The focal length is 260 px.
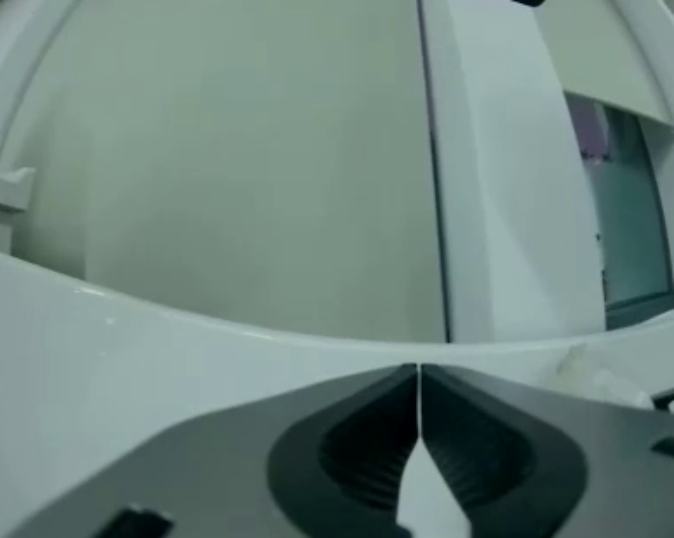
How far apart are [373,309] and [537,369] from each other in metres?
0.29

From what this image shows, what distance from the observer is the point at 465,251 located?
37.8cm

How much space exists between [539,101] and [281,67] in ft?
1.83

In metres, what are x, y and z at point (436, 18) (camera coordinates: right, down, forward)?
(0.180, -0.565, 0.407)

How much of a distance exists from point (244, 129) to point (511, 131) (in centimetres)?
51.7

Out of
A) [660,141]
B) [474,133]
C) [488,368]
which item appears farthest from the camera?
[660,141]

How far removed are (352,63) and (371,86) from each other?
0.08 meters

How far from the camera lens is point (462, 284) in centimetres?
39.7

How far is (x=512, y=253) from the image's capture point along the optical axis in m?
0.30

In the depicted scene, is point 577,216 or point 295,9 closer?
point 577,216

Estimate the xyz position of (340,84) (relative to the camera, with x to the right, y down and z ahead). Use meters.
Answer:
(-0.015, -0.401, 0.508)

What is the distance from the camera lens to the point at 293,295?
1.629 feet

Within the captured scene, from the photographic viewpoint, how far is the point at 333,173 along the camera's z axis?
49.9 cm

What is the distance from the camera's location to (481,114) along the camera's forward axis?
32.0 centimetres

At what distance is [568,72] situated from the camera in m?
0.41

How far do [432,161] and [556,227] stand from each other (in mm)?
285

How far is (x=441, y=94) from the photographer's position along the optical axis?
428 mm

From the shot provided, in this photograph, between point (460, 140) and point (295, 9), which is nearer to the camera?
point (460, 140)

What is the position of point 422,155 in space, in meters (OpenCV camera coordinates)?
(0.165, -0.232, 0.484)

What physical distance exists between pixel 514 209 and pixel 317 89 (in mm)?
479

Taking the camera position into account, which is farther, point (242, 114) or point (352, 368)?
point (242, 114)

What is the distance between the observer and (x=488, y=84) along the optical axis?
1.051ft

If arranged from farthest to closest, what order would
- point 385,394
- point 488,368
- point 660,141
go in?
point 660,141 → point 488,368 → point 385,394
